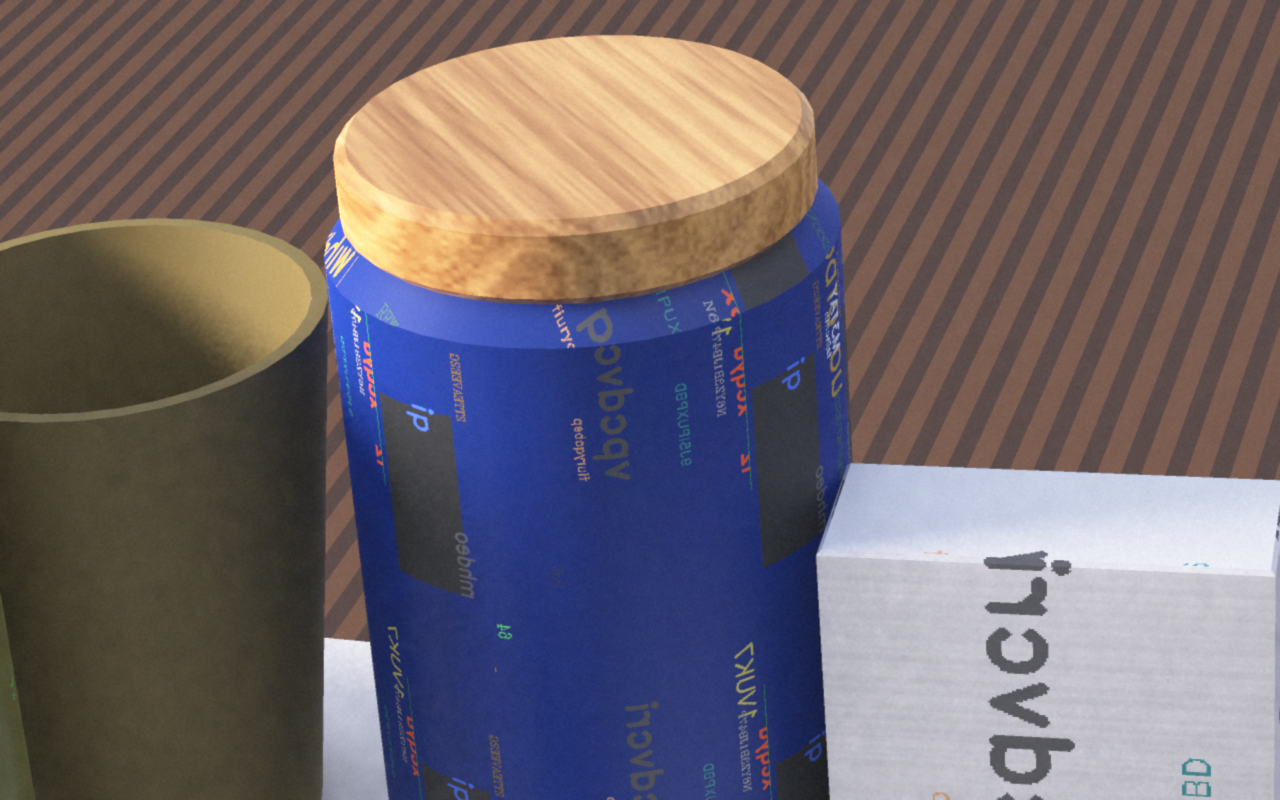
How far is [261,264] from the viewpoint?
716 millimetres

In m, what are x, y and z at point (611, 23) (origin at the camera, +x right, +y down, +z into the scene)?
(-0.021, -0.272, 2.789)

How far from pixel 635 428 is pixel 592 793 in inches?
2.74

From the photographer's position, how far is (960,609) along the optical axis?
630 millimetres

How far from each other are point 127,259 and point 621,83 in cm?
12.2

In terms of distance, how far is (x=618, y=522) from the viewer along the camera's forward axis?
0.626m

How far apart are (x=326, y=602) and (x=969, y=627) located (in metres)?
1.463

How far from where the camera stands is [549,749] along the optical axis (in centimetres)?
64.7

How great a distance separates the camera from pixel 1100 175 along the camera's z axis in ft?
8.187

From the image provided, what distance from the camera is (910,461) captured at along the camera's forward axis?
217.1 centimetres

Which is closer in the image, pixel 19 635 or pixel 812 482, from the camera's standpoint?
pixel 812 482

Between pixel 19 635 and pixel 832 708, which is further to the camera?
pixel 19 635

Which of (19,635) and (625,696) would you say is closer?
(625,696)

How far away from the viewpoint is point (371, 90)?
2709 mm

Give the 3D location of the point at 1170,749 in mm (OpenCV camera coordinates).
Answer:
(87, 58, 634)

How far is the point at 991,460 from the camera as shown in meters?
2.165

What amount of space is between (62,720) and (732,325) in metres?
0.158
